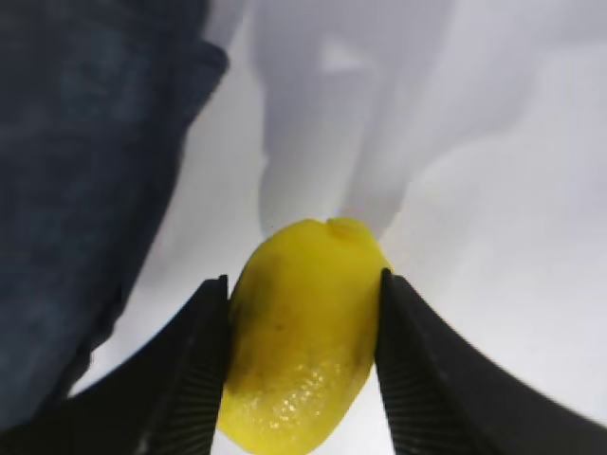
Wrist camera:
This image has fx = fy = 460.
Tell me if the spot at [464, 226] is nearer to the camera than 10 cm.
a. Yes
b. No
b
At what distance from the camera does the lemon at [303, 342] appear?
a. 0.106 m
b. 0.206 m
a
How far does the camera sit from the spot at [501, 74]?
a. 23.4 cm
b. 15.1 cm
b
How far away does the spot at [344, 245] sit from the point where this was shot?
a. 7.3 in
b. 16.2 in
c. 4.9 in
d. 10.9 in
c
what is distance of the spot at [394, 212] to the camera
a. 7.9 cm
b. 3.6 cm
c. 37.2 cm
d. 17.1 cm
d
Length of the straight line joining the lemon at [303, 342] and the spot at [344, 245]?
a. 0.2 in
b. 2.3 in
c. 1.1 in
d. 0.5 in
c
